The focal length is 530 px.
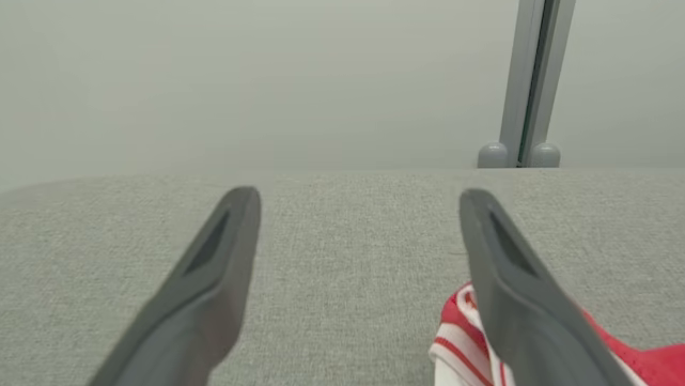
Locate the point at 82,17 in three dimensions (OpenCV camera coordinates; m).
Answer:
(-0.327, -0.222, 0.665)

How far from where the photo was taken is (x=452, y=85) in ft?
2.189

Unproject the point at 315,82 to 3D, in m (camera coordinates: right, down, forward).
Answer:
(-0.034, -0.144, 0.682)

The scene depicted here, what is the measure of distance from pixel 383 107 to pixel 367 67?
0.059m

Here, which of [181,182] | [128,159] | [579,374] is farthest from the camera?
[128,159]

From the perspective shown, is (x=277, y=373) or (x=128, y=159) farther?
(x=128, y=159)

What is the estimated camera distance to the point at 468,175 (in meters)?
0.395

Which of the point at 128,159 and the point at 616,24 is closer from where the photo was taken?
the point at 616,24

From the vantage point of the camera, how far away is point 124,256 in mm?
326

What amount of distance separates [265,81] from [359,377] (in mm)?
518

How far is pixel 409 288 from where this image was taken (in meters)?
0.281

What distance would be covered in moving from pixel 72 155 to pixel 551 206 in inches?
27.15

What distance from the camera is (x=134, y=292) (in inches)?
11.59

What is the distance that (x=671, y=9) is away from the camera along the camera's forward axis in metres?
0.588

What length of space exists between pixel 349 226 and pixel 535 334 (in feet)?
0.871

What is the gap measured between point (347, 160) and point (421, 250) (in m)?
0.441

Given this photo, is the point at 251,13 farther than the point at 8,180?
No

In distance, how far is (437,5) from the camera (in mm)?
614

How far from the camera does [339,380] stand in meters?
0.235

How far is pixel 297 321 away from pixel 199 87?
0.509 metres

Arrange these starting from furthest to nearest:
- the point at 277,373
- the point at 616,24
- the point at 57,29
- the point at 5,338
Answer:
the point at 57,29 > the point at 616,24 > the point at 5,338 > the point at 277,373

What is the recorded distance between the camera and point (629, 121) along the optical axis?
671 mm

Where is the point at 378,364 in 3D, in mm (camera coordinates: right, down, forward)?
(17, 77, 240)
